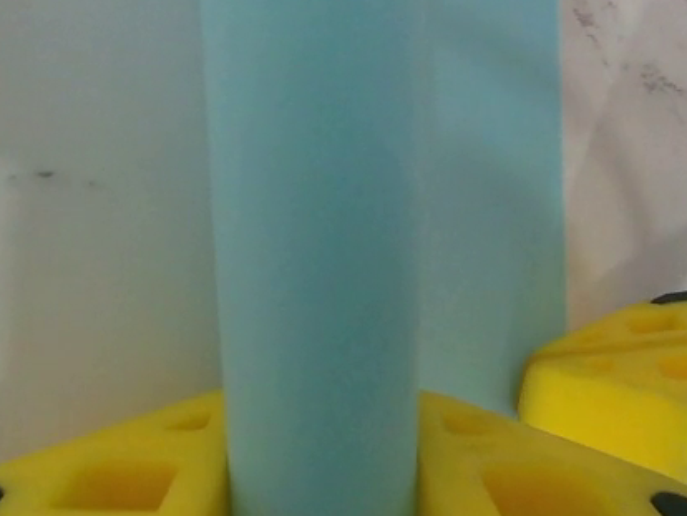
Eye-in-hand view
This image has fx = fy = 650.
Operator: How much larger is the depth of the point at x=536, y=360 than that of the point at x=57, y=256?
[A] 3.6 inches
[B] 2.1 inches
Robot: [B] 2.1 inches
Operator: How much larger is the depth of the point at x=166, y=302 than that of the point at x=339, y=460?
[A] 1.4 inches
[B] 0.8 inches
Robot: [B] 0.8 inches
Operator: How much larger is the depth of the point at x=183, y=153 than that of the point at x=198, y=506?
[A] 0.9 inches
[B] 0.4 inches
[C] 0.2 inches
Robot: [A] 0.9 inches
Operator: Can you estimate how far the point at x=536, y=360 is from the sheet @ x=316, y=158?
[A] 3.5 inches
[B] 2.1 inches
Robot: [A] 3.5 inches
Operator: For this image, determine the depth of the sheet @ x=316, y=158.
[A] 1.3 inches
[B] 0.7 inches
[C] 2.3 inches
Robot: [C] 2.3 inches
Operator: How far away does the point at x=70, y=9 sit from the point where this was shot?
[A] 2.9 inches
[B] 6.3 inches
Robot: [A] 2.9 inches
